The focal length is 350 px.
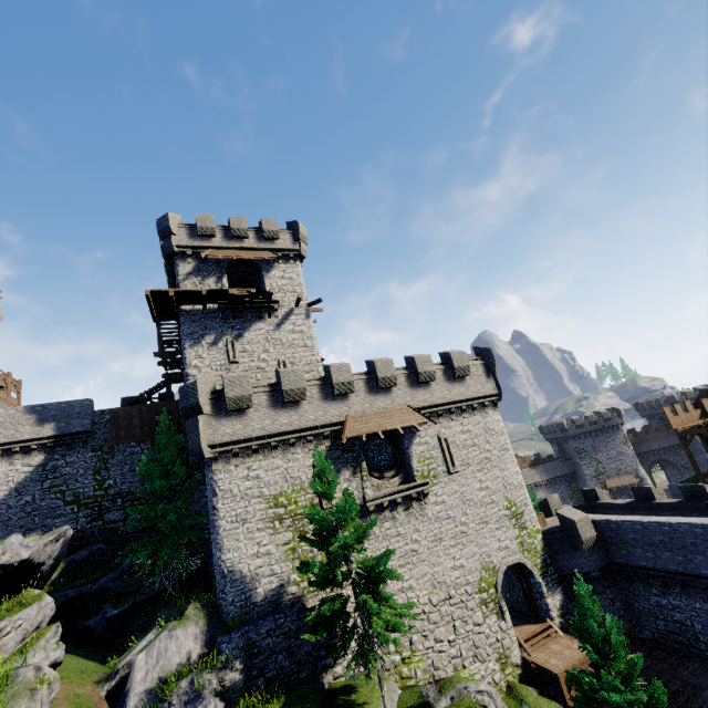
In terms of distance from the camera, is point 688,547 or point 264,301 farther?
point 264,301

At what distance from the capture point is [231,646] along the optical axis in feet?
48.8

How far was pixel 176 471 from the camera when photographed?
23141mm

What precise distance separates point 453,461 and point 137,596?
20970 millimetres

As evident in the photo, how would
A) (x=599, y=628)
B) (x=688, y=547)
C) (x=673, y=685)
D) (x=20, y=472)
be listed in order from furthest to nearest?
(x=20, y=472), (x=688, y=547), (x=673, y=685), (x=599, y=628)

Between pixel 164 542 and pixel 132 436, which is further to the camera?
pixel 132 436

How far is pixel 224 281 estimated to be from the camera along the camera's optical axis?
27.5 metres

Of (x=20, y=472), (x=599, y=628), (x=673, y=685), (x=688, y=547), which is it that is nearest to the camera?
(x=599, y=628)

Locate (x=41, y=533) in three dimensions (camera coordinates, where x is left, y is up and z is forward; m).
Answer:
(21.59, -12.42, 24.45)

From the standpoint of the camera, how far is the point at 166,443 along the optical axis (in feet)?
79.5

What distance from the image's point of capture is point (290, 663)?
607 inches

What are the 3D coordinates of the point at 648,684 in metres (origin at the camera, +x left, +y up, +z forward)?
(-14.14, -15.84, 16.98)

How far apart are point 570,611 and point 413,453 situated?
528 inches

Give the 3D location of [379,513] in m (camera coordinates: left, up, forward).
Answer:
(-1.46, -8.99, 19.91)

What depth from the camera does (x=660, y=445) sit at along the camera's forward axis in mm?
65625

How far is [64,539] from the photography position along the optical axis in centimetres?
1842

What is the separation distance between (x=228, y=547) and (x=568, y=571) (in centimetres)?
2081

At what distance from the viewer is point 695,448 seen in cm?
6269

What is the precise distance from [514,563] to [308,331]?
2147 centimetres

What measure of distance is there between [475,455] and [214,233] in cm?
2549

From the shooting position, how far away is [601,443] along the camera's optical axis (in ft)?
212

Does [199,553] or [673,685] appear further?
[199,553]

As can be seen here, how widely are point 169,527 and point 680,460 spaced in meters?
83.6
